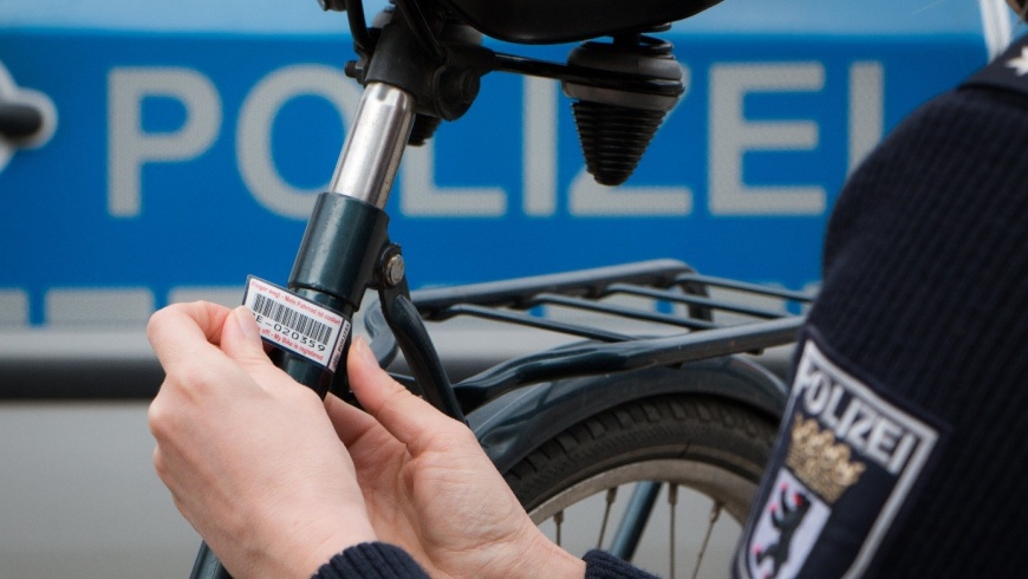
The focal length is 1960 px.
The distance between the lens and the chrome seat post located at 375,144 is 1.27 metres.
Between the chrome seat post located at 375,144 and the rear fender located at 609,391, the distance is 0.39 metres.
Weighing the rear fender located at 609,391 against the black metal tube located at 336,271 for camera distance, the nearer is the black metal tube.
